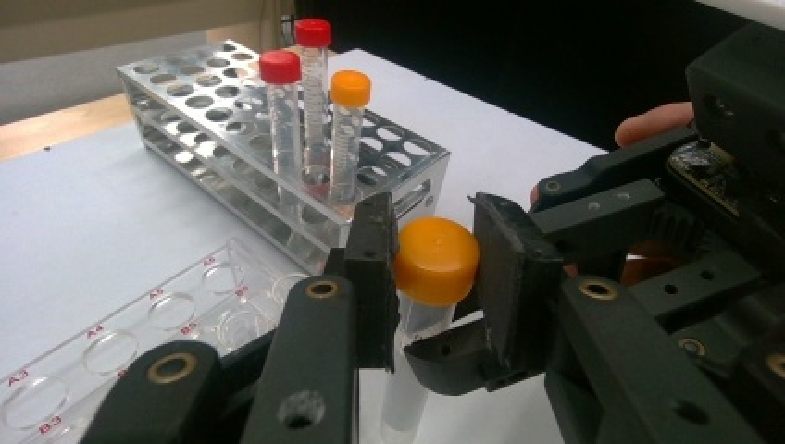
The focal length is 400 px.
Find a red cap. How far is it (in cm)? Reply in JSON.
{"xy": [278, 61], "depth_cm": 19.9}
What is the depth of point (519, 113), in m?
1.082
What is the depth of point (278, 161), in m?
0.236
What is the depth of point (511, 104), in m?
1.083
